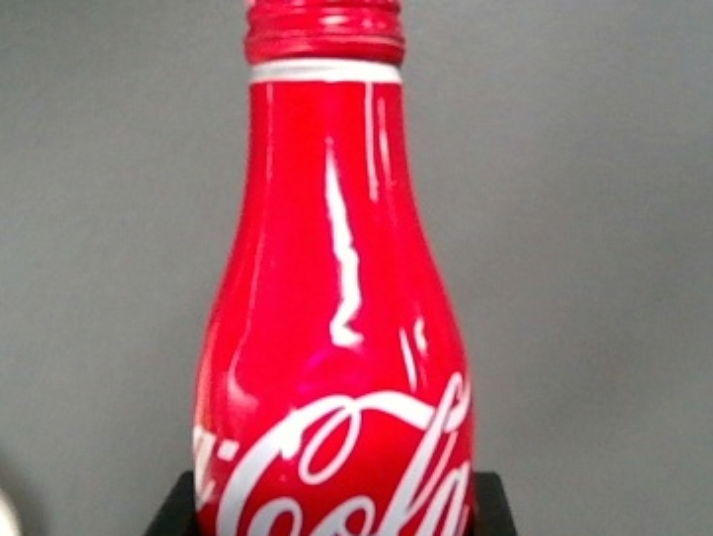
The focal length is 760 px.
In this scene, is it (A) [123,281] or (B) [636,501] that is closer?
(A) [123,281]

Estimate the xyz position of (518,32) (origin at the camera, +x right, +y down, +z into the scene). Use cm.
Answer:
(7.3, -10.6, 33.7)

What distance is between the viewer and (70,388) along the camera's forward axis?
1.101 ft

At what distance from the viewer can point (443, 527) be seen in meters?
0.127

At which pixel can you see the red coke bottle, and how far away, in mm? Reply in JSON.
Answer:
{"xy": [332, 428], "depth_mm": 119}

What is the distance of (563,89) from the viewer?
342 millimetres

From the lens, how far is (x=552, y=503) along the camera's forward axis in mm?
364

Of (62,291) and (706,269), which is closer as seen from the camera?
(62,291)

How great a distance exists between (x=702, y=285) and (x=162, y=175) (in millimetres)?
255

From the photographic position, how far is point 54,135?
0.323 meters

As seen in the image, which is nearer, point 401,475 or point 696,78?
point 401,475

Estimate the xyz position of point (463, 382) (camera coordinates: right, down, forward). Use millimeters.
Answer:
(18, 19, 130)

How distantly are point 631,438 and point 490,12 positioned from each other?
8.30 inches

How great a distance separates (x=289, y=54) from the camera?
122 millimetres

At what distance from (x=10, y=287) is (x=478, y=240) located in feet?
0.674

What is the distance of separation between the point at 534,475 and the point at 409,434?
26.2cm

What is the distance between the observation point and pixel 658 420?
365 mm

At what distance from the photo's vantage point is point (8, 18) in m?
0.317
